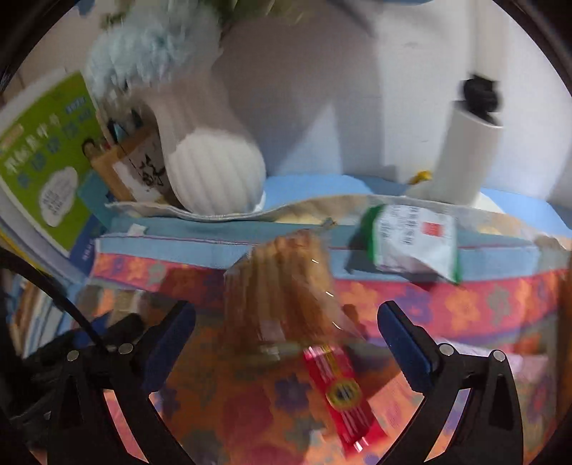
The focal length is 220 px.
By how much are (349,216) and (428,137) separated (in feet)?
0.43

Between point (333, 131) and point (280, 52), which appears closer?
point (280, 52)

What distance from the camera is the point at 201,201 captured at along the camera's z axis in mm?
177

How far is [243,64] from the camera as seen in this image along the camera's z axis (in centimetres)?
15.5

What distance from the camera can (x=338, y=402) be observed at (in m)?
0.10

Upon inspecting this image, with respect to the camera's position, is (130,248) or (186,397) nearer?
(186,397)

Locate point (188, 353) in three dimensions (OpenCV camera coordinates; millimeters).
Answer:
(-75, 89, 143)

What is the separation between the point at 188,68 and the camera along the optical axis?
87 millimetres

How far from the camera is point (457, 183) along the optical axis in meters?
0.13

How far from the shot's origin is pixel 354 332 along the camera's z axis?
0.13 m

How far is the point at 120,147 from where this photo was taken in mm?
168

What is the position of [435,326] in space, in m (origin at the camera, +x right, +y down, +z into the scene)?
(0.098, 0.057, 0.111)

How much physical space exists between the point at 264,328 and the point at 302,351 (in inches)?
1.56

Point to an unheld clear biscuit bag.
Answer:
(286, 290)

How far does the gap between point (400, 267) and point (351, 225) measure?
0.06m

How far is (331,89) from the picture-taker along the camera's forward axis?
16.6 cm

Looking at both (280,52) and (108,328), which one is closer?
(108,328)

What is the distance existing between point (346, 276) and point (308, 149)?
14.8 centimetres
